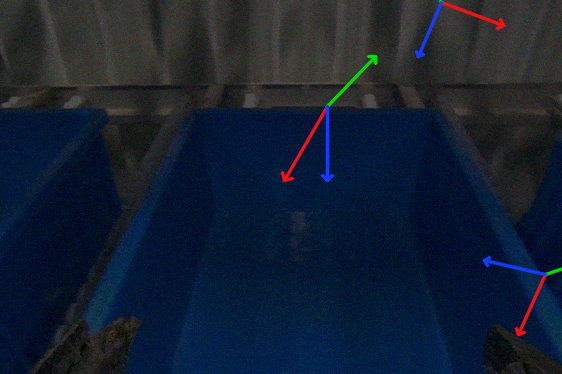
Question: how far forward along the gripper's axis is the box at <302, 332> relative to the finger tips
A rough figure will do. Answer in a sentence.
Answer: Counting only the direction the gripper points, the box at <302, 332> is ahead of the jaw tips by 12 in.

